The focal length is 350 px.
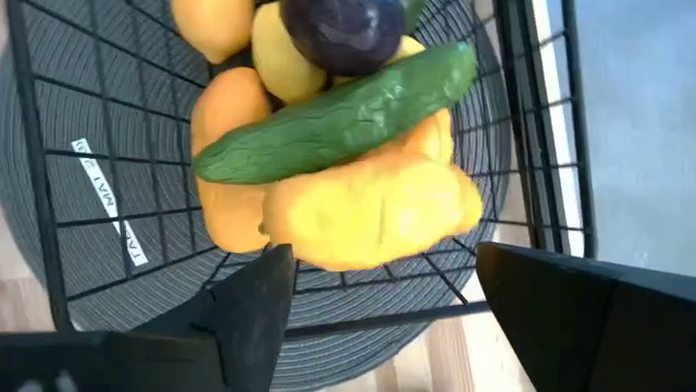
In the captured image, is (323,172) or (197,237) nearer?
(323,172)

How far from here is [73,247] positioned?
24.8 centimetres

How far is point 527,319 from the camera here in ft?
0.260

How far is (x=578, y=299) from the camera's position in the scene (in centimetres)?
6.5

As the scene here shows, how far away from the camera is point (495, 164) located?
277 mm

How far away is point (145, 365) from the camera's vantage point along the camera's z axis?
0.043 meters

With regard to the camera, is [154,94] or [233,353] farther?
[154,94]

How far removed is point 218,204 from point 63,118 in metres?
0.149

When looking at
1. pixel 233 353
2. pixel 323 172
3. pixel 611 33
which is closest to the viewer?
pixel 233 353

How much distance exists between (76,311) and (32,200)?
0.276ft

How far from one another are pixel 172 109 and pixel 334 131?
0.145 m

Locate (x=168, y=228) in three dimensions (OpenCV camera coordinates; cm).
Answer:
(-13.7, 2.2, 25.4)

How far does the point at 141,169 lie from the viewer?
0.252 meters

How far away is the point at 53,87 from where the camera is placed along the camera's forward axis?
9.64 inches

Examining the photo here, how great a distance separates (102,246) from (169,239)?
4.6cm

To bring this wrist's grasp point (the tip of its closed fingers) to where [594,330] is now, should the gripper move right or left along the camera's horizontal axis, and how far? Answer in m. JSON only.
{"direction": "right", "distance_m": 0.031}

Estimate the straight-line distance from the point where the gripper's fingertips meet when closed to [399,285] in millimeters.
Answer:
172

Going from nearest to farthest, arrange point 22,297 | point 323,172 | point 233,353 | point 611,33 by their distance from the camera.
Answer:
point 233,353
point 323,172
point 22,297
point 611,33

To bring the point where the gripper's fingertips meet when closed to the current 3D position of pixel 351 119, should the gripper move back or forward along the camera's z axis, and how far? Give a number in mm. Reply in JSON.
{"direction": "forward", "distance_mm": 72}

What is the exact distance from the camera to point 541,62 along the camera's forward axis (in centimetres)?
26.9

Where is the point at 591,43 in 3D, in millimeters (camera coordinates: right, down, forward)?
(189, -124, 280)

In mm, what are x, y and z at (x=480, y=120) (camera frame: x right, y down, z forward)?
(98, -61, 277)

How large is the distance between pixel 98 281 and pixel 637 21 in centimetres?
46.8

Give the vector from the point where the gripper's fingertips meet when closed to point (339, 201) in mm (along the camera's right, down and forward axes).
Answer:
(-18, -16, 53)

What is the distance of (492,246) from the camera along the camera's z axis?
9.4cm

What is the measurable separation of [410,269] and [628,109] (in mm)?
224

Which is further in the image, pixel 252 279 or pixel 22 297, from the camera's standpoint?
pixel 22 297
